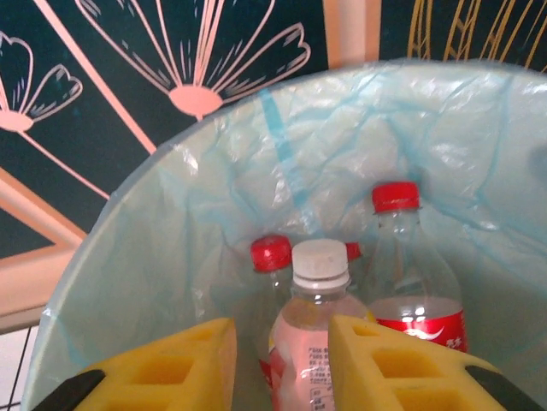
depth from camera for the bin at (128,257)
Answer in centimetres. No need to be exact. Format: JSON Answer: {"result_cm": 17}
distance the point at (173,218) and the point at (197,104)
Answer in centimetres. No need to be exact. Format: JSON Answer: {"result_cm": 14}
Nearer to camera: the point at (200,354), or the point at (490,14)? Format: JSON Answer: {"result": "point at (200,354)"}
